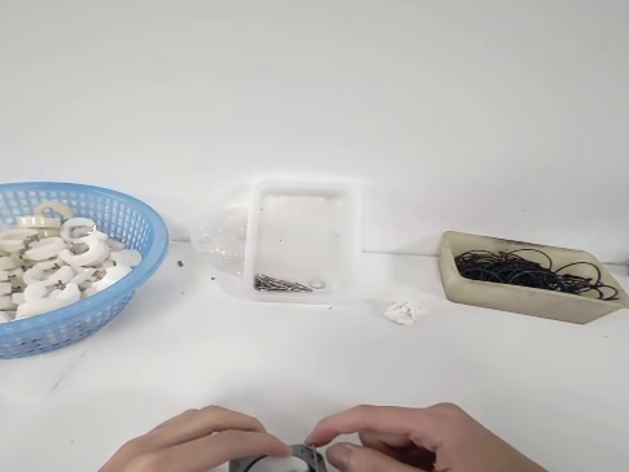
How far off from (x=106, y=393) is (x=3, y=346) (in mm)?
94

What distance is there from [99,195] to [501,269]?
1.566 feet

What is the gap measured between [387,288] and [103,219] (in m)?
0.345

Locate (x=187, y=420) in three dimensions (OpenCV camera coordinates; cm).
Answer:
(-7.3, 14.1, 22.3)

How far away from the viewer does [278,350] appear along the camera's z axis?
385 mm

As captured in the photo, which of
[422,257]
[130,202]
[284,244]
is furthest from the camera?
[422,257]

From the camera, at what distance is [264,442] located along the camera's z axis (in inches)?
8.98

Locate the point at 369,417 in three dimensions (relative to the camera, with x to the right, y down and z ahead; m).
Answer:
(0.030, 0.136, 0.236)

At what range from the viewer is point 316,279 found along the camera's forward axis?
485 mm

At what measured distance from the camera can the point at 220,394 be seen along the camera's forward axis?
0.328m

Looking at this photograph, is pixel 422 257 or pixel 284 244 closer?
pixel 284 244

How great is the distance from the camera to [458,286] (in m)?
0.479

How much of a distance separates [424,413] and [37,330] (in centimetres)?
26.5

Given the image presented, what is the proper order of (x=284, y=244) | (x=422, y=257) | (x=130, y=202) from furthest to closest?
(x=422, y=257)
(x=284, y=244)
(x=130, y=202)

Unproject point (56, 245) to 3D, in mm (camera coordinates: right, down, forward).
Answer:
(-264, 11, 382)

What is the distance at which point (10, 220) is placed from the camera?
41.7 centimetres

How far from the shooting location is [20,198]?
418 millimetres

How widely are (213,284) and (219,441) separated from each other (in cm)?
26.0

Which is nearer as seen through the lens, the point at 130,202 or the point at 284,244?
the point at 130,202

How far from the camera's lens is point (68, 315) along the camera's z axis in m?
0.273

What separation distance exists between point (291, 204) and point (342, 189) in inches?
2.38

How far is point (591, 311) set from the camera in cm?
47.9
